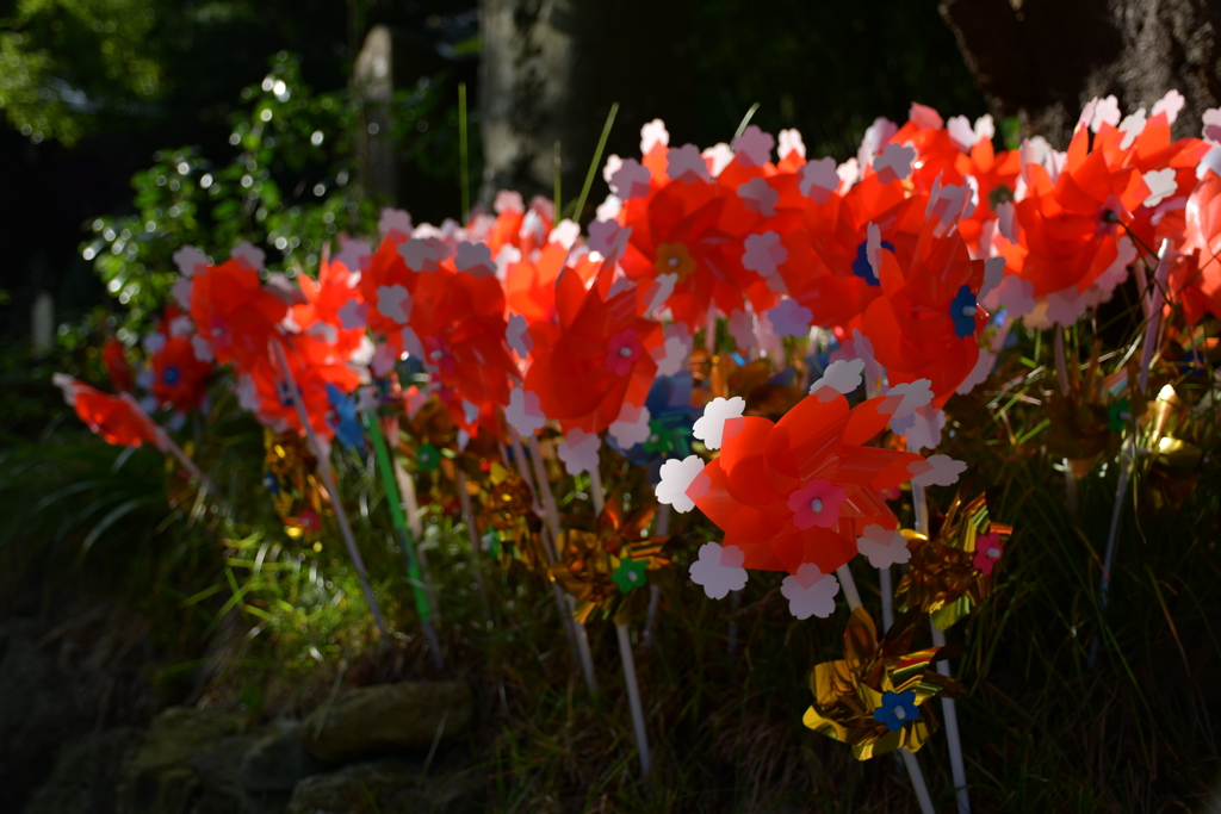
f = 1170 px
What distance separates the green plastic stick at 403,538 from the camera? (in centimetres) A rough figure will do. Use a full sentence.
The z-distance from the camera to the green plastic stick at 403,538 is 112cm.
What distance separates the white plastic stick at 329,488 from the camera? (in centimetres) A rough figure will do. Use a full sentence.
The z-distance from the camera to the white plastic stick at 329,488 is 111cm.
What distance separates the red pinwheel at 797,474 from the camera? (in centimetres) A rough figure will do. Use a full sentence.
The z-distance from the camera to the red pinwheel at 797,474 is 69cm.
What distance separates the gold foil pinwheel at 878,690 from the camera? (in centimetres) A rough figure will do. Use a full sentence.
The z-distance from the camera to the gold foil pinwheel at 878,690 is 77cm.
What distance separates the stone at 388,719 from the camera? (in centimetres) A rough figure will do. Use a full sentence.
The z-distance from the camera to the stone at 388,719 is 108cm.
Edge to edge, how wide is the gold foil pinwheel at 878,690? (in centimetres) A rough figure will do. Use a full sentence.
The gold foil pinwheel at 878,690 measures 10cm across.
